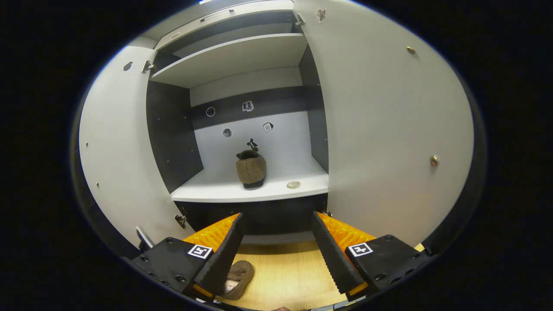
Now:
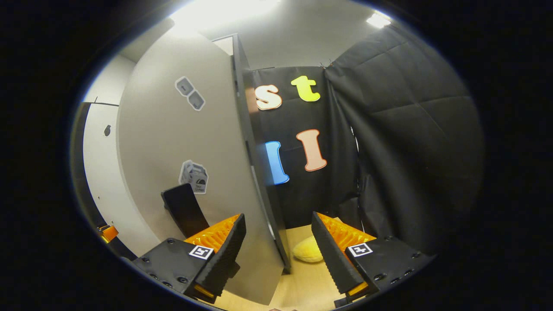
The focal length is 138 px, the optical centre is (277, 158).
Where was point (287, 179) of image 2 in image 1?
hidden
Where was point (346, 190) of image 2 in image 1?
hidden
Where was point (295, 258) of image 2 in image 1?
hidden
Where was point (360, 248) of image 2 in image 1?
on the gripper
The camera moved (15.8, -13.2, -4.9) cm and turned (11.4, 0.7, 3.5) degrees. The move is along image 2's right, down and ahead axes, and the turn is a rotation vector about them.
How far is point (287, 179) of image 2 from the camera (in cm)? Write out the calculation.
Match in image 1: hidden, so can't triangulate
Depth: about 82.2 cm
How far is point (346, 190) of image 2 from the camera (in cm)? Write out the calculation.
Match in image 1: hidden, so can't triangulate
Depth: about 88.9 cm
